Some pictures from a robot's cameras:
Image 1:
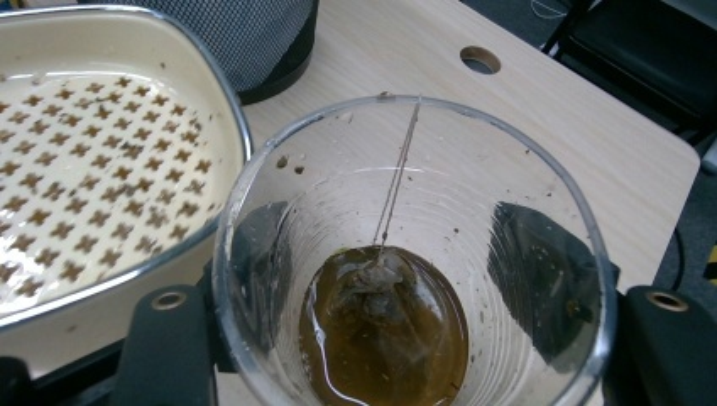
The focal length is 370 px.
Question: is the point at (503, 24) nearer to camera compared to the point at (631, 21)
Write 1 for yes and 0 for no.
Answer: 0

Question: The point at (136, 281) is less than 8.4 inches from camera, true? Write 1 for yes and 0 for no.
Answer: 1

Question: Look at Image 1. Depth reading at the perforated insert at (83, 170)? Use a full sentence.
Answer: The camera is separated from the perforated insert at (83, 170) by 6.1 inches.

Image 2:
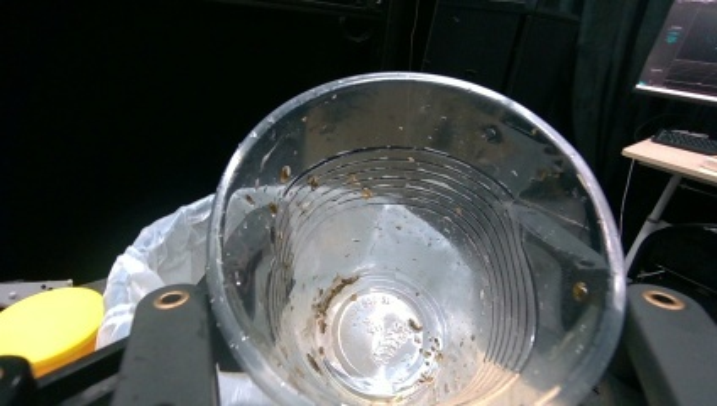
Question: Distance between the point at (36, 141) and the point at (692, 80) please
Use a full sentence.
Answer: The point at (36, 141) and the point at (692, 80) sit about 87.6 inches from each other.

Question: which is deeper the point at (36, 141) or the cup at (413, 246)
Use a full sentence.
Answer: Between the cup at (413, 246) and the point at (36, 141), the one that lies farther from the camera is the point at (36, 141).

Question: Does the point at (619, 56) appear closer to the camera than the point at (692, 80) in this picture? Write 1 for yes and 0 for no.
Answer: 0

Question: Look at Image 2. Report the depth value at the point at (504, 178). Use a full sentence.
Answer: The range from the camera to the point at (504, 178) is 4.6 inches.

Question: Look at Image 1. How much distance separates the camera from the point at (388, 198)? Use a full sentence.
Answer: Measured from the camera, the point at (388, 198) is 6.0 inches away.

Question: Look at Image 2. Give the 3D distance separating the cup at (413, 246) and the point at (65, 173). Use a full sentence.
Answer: The actual distance between the cup at (413, 246) and the point at (65, 173) is close to 52.1 inches.

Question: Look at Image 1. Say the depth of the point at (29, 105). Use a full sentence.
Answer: Looking through the camera, the point at (29, 105) is about 6.6 inches away.

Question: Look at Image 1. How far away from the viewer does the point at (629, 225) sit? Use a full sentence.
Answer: The point at (629, 225) has a depth from the camera of 13.2 inches.

